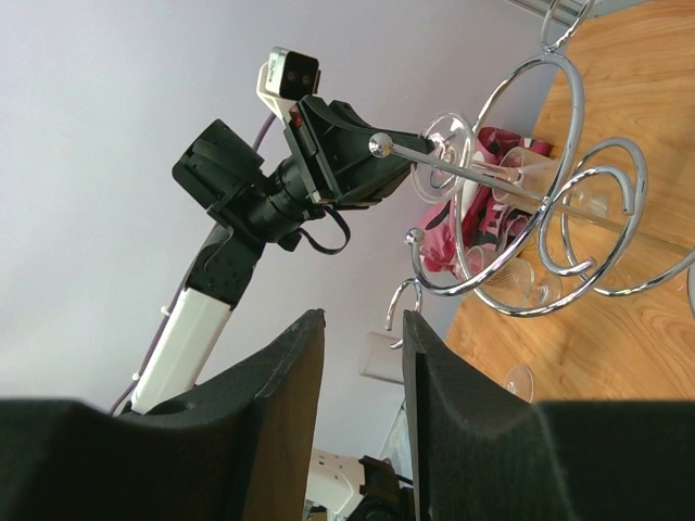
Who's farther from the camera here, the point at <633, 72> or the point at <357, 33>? The point at <357, 33>.
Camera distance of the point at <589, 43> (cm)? Roughly 65.5 centimetres.
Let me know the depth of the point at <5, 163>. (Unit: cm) Roughly 78.8 centimetres.
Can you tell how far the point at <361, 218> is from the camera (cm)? Roughly 84.9 centimetres.
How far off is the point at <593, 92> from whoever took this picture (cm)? Roughly 61.1 centimetres.
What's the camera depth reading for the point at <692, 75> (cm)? Roughly 44.2 centimetres.
